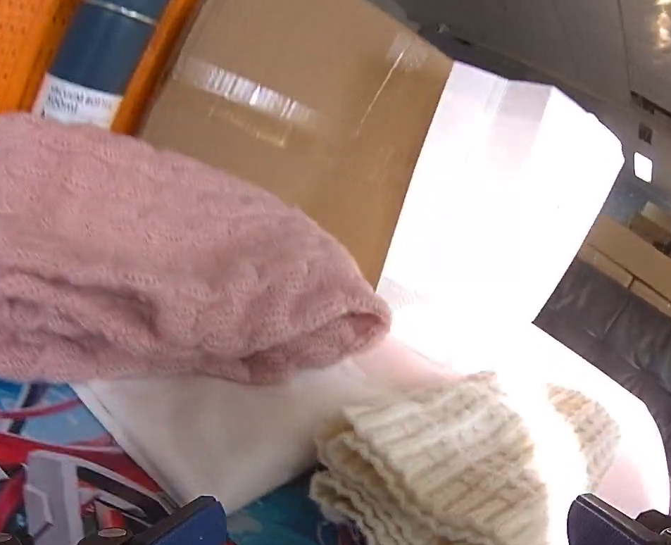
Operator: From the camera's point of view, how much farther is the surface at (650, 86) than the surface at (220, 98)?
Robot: 3.076 metres.
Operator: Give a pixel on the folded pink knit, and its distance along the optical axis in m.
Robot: (128, 267), 0.200 metres
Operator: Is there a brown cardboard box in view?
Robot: Yes.
